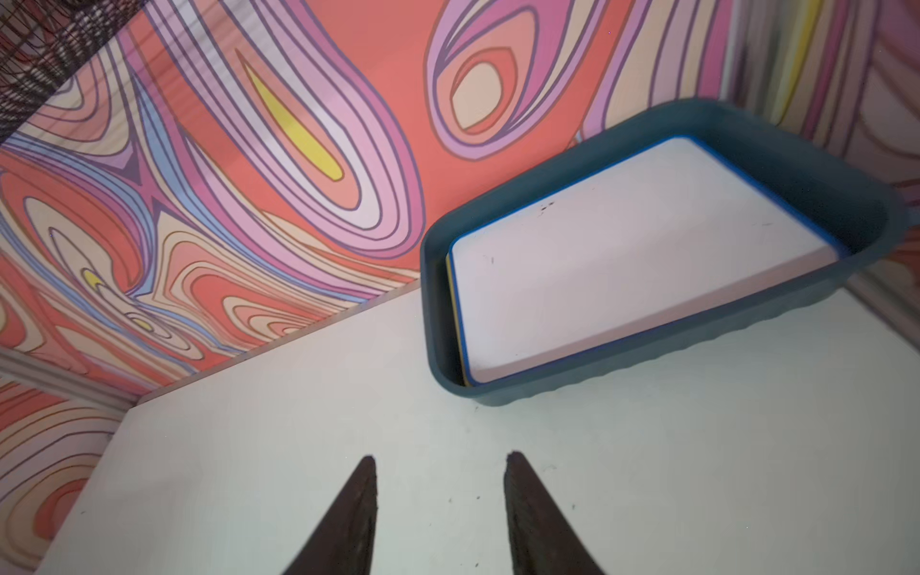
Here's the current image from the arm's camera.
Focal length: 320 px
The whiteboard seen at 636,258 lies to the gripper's right.
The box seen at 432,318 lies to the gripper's left.
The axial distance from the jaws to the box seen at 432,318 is 234mm.
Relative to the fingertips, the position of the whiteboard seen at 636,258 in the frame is higher.
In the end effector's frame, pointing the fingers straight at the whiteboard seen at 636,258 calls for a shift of 190mm right and 32mm down.
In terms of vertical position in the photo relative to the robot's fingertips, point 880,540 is further down.
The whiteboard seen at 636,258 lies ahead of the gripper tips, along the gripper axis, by 241mm.
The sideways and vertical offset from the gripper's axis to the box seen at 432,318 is 16mm left and 95mm down.
